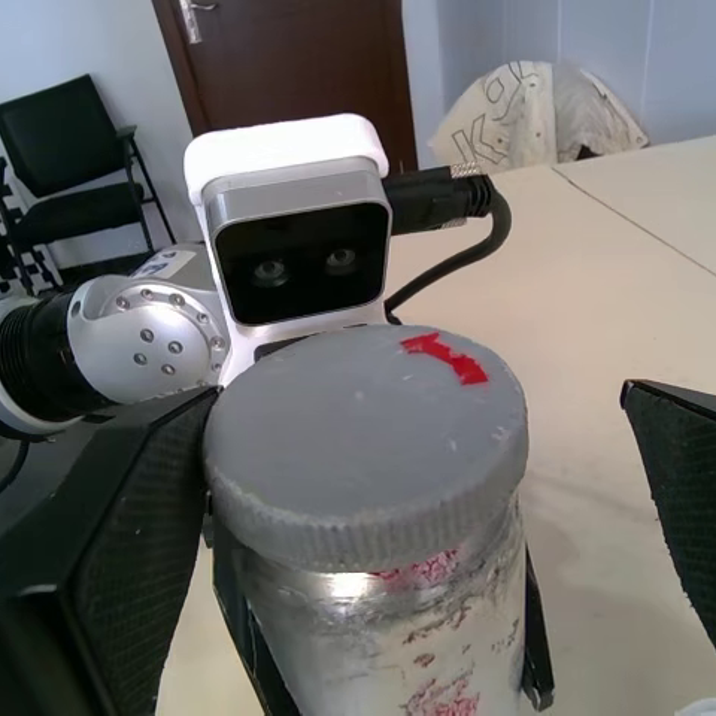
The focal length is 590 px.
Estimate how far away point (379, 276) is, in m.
0.154
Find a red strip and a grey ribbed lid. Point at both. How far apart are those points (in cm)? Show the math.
Red strip: pixel (428, 343), depth ~ 10.0 cm
Grey ribbed lid: pixel (363, 451), depth ~ 8.0 cm
Gap in the image plane ~ 1.8 cm
Depth gap = 10.0 - 8.0 = 2.0 cm
Straight-line distance = sqrt(gap in the image plane**2 + depth gap**2) = sqrt(1.8**2 + 2.0**2) = 2.7 cm
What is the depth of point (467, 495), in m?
0.073
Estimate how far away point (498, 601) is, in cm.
8.7
